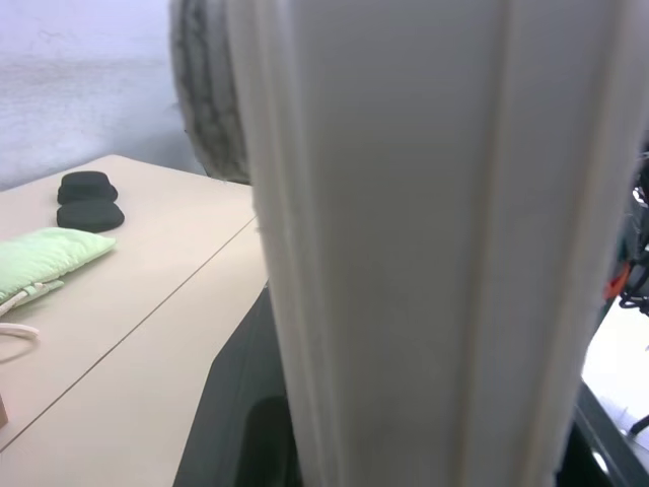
The light green pouch at (46, 260) — depth?
A: 72.0 centimetres
B: 41.2 centimetres
B

Distance, the light green pouch at (46, 260) to the spot at pixel (75, 402)?
A: 34.1 centimetres
B: 17.2 centimetres
C: 12.2 centimetres
D: 24.3 centimetres
B

Compute the depth of the spot at pixel (233, 336) in camera coordinates.
A: 10.7 centimetres
B: 7.2 centimetres
B

If I'm looking through this camera, how far away is the spot at pixel (112, 93)?
A: 80.6 centimetres
B: 40.1 centimetres
A

